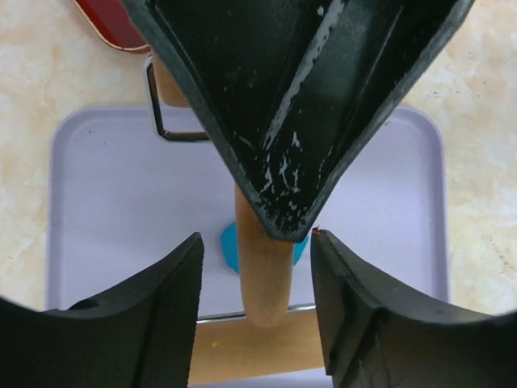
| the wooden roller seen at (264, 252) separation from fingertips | 1.3 inches |
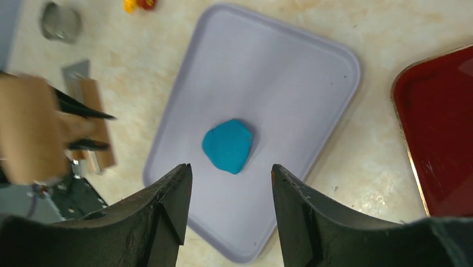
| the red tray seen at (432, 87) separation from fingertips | 8.7 inches |
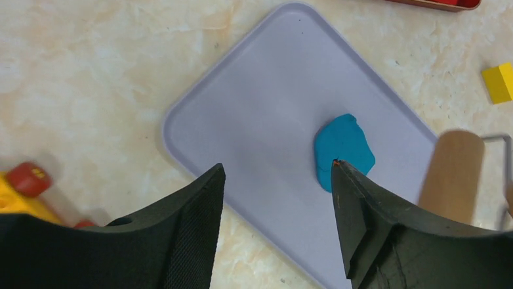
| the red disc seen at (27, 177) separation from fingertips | 8.2 inches |
